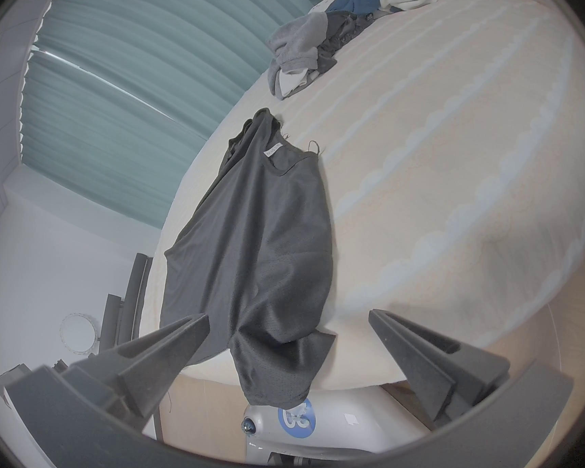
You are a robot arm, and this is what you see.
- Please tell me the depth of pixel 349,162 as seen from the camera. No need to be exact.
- about 17cm
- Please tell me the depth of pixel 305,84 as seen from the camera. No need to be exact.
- about 32cm
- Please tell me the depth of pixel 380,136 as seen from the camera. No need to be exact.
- about 15cm
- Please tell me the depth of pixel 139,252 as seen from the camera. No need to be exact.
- about 187cm
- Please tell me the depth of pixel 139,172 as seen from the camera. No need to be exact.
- about 151cm
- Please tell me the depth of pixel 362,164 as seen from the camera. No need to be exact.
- about 16cm
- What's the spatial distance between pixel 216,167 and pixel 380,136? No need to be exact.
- about 54cm
